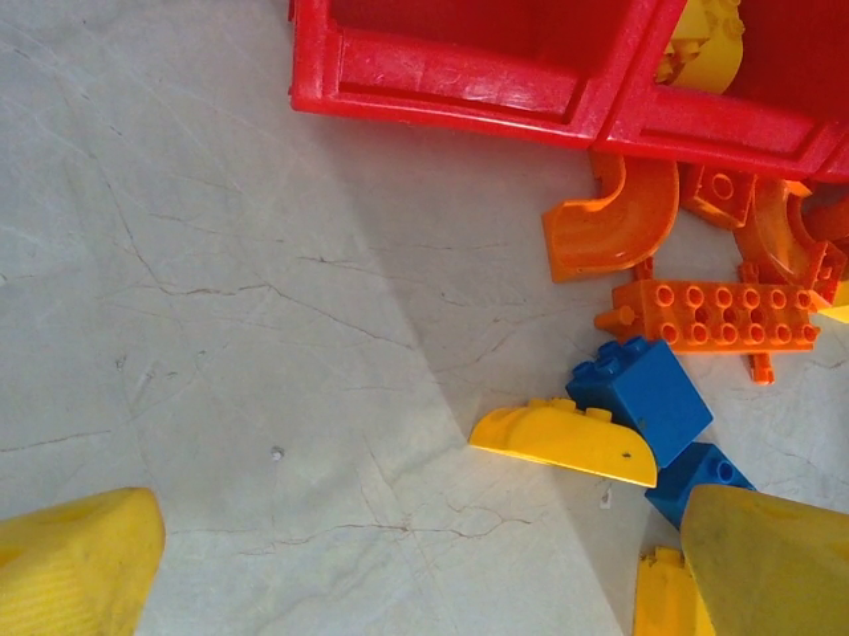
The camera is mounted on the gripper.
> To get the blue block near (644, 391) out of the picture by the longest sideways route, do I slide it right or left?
left
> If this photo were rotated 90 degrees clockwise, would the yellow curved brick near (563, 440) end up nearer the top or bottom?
bottom
